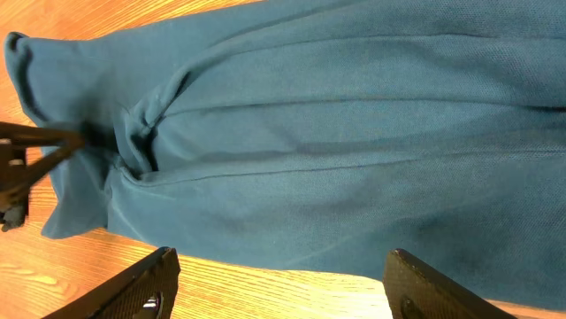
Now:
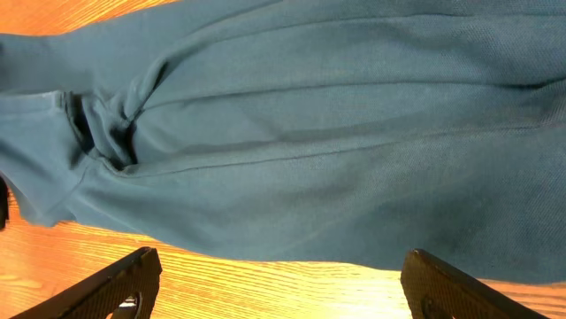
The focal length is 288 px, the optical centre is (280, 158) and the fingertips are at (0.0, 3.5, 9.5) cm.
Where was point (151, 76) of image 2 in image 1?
[173, 85]
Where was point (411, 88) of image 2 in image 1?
[433, 106]
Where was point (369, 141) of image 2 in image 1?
[388, 157]
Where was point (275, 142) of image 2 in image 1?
[293, 153]
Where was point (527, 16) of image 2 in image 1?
[555, 39]
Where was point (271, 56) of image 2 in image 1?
[292, 69]
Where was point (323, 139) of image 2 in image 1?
[341, 153]
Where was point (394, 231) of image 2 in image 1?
[412, 248]
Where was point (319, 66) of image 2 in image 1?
[340, 80]
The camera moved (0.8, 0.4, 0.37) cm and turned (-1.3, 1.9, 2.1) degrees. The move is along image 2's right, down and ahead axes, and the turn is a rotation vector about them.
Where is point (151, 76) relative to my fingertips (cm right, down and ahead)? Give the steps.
In image 1: (173, 85)
Lens distortion: small
Corrected for the turn = (173, 85) rotated by (1.3, -1.9, -2.1) degrees = (159, 81)
Parallax in x = 159 - 151 = 8 px, too small to triangulate
Estimated depth ≈ 28.6 cm
Right of the camera = (x - centre x) × depth / focal length = (151 - 280) × 28.6 / 288 = -12.8 cm
Down from the camera = (y - centre y) × depth / focal length = (76 - 158) × 28.6 / 288 = -8.1 cm
From the fingertips = (right, down, depth) - fingertips = (-12.8, -8.1, 28.6) - (0.0, 3.5, 9.5) = (-12.8, -11.6, 19.1) cm
Between the fingers? no
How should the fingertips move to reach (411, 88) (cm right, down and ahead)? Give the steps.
In image 1: (433, 106)
Lens distortion: small
Corrected for the turn = (433, 106) rotated by (1.3, -1.9, -2.1) degrees = (420, 95)
Parallax in x = 420 - 411 = 9 px, too small to triangulate
Estimated depth ≈ 20.2 cm
Right of the camera = (x - centre x) × depth / focal length = (411 - 280) × 20.2 / 288 = 9.2 cm
Down from the camera = (y - centre y) × depth / focal length = (88 - 158) × 20.2 / 288 = -4.9 cm
From the fingertips = (right, down, depth) - fingertips = (9.2, -4.9, 20.2) - (0.0, 3.5, 9.5) = (9.2, -8.4, 10.7) cm
Between the fingers? no
